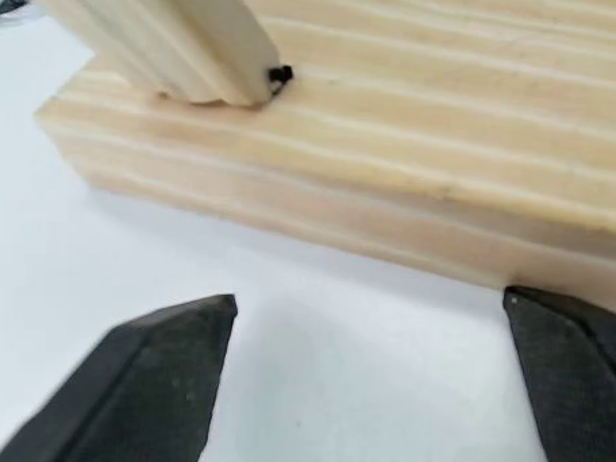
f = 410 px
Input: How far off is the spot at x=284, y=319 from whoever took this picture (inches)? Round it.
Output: around 4 in
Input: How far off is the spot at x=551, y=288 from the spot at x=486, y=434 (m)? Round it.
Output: around 0.03 m
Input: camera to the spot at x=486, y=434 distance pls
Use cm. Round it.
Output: around 8 cm
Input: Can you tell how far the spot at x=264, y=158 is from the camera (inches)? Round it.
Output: around 4 in
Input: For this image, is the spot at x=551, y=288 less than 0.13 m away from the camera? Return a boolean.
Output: true
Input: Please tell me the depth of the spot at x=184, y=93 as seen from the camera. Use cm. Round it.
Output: around 12 cm
